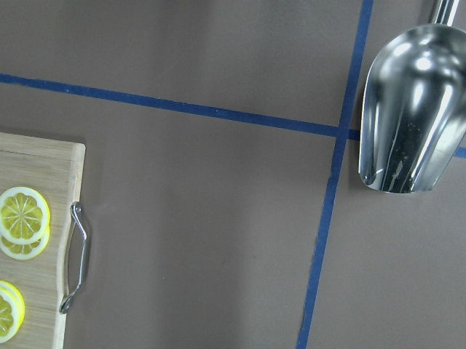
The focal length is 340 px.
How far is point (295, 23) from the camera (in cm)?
33.2
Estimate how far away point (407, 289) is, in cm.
33.2
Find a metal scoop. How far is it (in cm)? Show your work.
Location: (413, 125)
Endpoints: (409, 191), (419, 26)
Size in pixels = sqrt((419 - 409)**2 + (191 - 26)**2) = 165 px
Actual size ~ 14.3 cm
Depth = focal length * actual size / size in pixels = 340 * 14.3 / 165 = 29.5 cm
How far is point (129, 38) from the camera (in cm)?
35.0
